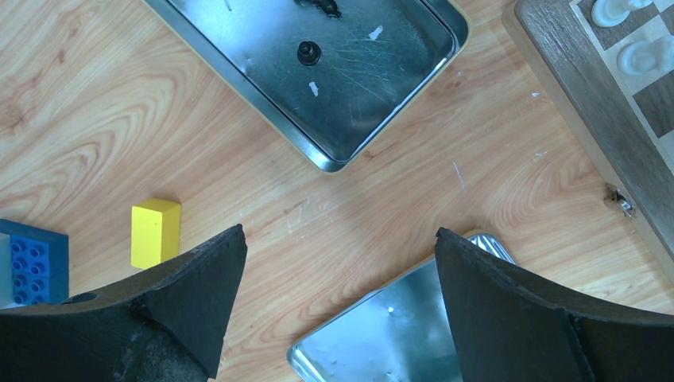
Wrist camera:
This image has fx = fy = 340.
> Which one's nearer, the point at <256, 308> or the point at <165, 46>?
point at <165, 46>
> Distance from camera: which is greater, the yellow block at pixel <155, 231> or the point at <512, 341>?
yellow block at pixel <155, 231>
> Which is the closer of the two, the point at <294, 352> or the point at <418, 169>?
point at <418, 169>
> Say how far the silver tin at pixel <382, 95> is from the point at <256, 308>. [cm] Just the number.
19.9
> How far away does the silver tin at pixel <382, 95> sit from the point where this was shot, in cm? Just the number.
23.3
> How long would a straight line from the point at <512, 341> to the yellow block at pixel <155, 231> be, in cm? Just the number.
24.8
